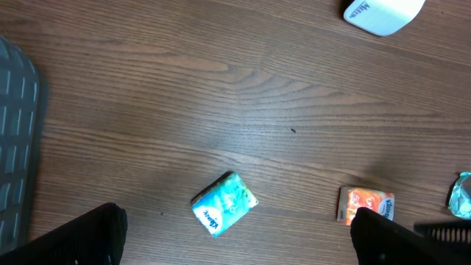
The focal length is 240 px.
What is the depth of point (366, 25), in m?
0.368
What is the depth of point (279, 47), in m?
0.357
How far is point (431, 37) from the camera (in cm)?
40.5
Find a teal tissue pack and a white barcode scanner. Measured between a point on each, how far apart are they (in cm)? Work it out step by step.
Teal tissue pack: pixel (223, 203), depth ≈ 31.0 cm
White barcode scanner: pixel (378, 15), depth ≈ 34.4 cm
Gap across the image ≈ 34.4 cm
Depth gap = 34.4 - 31.0 = 3.4 cm
Distance = √(gap across the image² + depth gap²) = √(34.4² + 3.4²) = 34.6 cm
